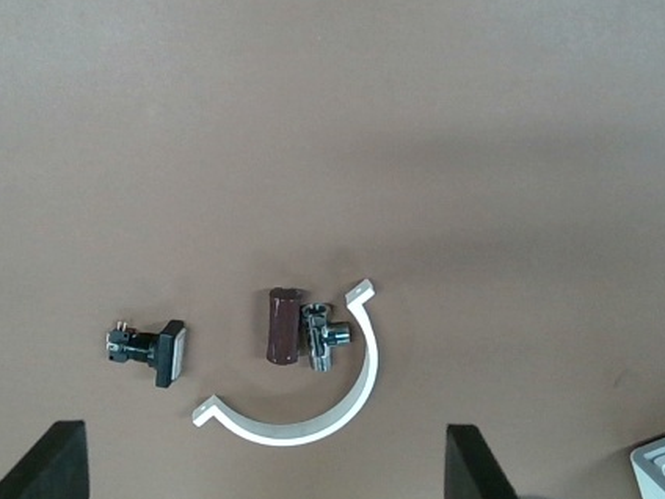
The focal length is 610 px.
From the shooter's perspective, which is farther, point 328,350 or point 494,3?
point 328,350

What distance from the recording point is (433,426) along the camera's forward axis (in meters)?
0.588

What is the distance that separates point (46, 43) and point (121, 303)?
22.0 centimetres

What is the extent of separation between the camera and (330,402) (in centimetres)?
56.8

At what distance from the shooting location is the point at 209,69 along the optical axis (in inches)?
18.74

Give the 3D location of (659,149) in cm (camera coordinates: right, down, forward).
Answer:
(28.6, -8.8, 54.0)

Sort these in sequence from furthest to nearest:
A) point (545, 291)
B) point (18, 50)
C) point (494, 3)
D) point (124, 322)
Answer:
point (545, 291) → point (124, 322) → point (494, 3) → point (18, 50)

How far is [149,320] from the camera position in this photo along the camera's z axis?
1.727ft

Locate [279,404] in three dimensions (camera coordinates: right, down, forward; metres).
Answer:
(-0.049, 0.142, 0.563)

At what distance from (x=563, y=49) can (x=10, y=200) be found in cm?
47.4

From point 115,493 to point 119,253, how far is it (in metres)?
0.235

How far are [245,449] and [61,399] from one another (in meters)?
0.173

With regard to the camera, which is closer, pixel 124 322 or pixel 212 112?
pixel 212 112

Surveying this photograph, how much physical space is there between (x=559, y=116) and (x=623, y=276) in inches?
6.46

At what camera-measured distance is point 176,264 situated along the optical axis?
1.691ft

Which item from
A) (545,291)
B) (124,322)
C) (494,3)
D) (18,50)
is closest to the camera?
(18,50)

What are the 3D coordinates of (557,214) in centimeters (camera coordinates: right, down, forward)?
(19.8, -3.2, 54.5)

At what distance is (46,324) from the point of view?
516 mm

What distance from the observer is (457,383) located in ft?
1.899

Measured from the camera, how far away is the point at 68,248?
19.72 inches

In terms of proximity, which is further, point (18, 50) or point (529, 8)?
point (529, 8)

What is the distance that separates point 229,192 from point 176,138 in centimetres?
6.1

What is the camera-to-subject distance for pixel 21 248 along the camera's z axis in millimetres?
496
